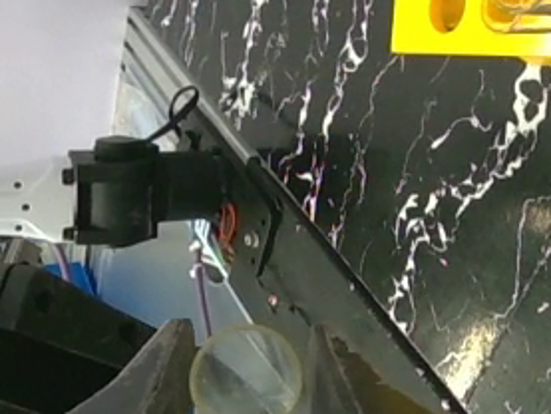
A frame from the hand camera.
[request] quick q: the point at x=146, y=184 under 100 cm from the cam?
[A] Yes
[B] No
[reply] [A] Yes
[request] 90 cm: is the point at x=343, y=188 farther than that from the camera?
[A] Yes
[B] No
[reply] [B] No
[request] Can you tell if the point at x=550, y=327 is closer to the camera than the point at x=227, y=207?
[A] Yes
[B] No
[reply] [A] Yes
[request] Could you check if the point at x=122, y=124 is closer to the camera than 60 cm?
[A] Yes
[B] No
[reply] [B] No
